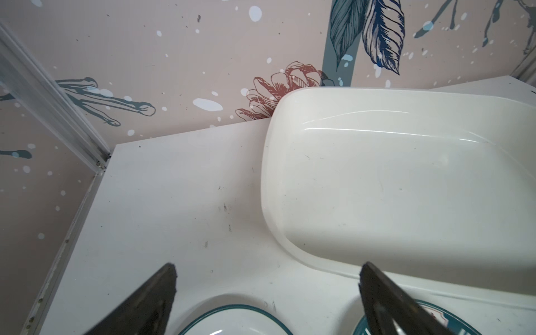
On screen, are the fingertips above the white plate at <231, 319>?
Yes
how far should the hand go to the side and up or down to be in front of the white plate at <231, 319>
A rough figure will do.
Left: 40 millimeters and down: 167 millimeters
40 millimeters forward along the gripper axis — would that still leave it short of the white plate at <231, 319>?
Yes
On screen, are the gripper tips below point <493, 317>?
No
